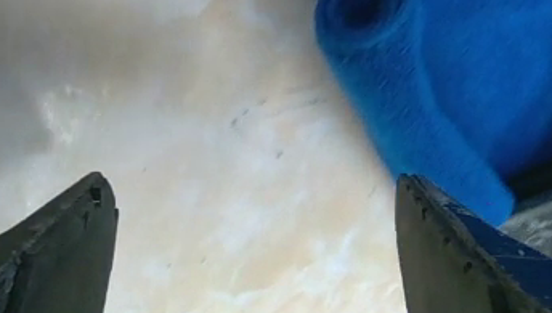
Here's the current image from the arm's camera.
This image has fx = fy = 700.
Prompt: Any idea how far pixel x=458, y=278 is from pixel x=349, y=37, in cm? Answer in JSON.
Response: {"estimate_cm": 8.3}

Prompt: Does the gap between the lens and pixel x=349, y=37 exceed 14 cm? Answer in JSON.
Response: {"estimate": true}

Prompt: what is distance of pixel x=58, y=260 to the camera
[cm] Answer in JSON.
Response: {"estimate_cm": 10.6}

